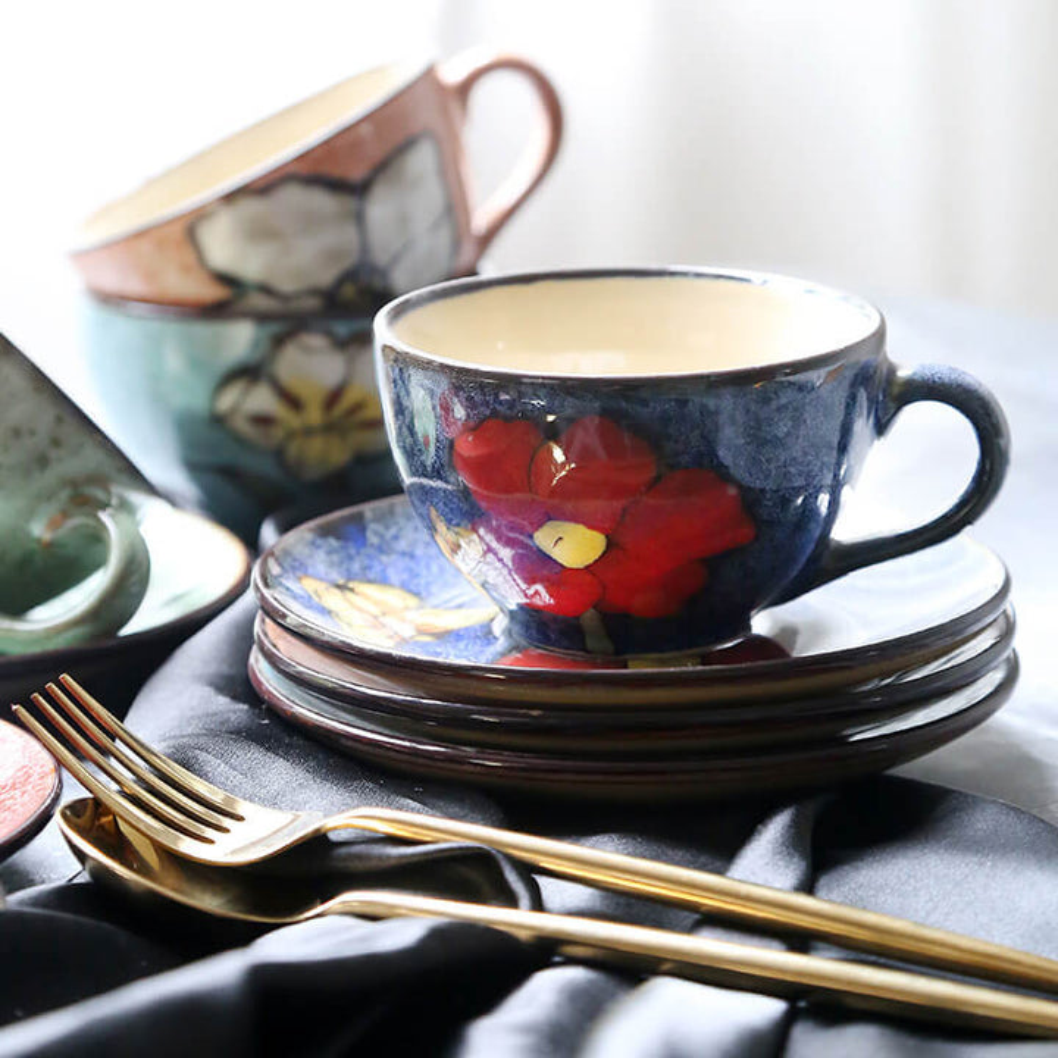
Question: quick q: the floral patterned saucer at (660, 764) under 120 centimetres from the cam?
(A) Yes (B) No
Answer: (A) Yes

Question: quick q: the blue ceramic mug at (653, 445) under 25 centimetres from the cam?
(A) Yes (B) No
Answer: (B) No

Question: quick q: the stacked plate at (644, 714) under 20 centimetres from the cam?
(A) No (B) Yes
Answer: (A) No

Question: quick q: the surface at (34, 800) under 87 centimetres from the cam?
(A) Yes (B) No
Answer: (A) Yes

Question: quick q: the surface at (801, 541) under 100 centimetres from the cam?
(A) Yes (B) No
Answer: (A) Yes

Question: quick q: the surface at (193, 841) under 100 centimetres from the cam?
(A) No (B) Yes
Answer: (B) Yes

